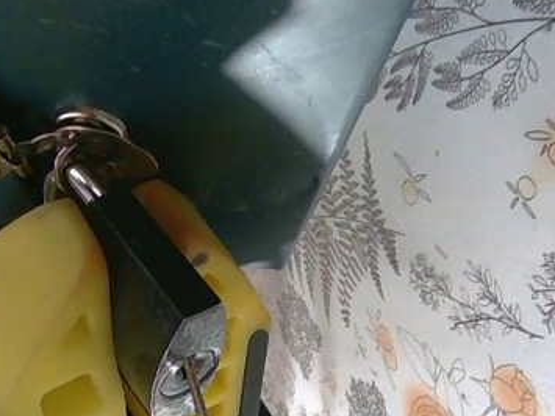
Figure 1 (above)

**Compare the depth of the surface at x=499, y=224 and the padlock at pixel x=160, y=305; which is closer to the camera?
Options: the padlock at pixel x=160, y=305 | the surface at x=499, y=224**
the padlock at pixel x=160, y=305

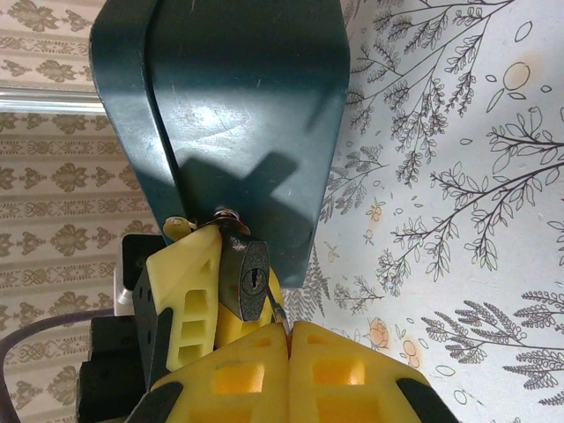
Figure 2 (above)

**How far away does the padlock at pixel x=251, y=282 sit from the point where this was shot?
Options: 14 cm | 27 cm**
14 cm

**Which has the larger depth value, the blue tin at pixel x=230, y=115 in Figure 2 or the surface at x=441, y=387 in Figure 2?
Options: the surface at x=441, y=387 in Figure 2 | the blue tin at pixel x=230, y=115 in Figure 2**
the surface at x=441, y=387 in Figure 2

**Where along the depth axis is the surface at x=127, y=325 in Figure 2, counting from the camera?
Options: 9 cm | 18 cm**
18 cm

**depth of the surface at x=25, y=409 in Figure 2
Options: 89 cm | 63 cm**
63 cm

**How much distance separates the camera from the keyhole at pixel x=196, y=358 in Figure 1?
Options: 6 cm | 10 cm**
10 cm

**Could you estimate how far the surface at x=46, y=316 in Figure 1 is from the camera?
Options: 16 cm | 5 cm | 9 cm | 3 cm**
9 cm

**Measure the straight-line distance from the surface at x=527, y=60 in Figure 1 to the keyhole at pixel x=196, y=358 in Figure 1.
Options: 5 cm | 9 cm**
9 cm

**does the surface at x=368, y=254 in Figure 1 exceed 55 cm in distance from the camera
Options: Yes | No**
No

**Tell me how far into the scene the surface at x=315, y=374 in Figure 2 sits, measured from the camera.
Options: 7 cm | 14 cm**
7 cm

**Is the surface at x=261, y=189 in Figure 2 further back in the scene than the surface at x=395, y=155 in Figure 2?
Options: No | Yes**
No

